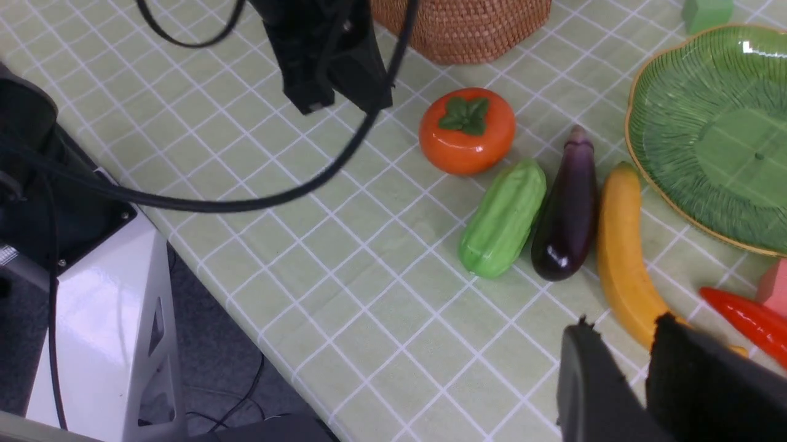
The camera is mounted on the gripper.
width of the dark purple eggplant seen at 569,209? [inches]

About 1.7 in, judging by the image.

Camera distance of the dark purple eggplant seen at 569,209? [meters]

Depth: 0.463 m.

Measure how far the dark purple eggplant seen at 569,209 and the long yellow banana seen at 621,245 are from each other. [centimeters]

They're about 5.0 cm apart.

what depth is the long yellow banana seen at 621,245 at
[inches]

Depth: 17.5 in.

